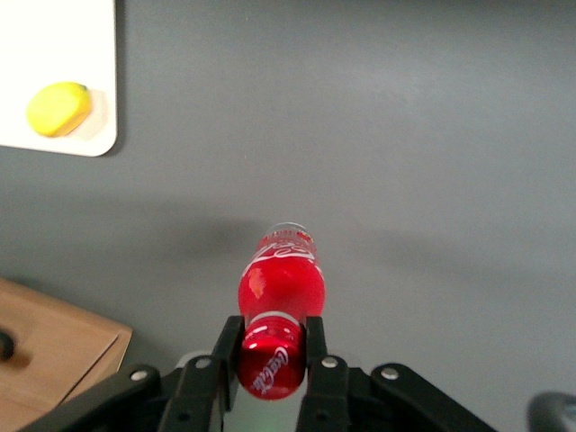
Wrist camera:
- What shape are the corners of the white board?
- Rounded
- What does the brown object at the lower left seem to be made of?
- Wood
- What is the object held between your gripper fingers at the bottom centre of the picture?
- A red bottle
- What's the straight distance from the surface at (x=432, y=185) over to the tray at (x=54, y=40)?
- About 53.5 centimetres, straight-line.
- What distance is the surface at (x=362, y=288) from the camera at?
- 53.2 centimetres.
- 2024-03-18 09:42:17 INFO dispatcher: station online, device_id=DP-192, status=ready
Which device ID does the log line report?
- The log line reports device ID DP-192.
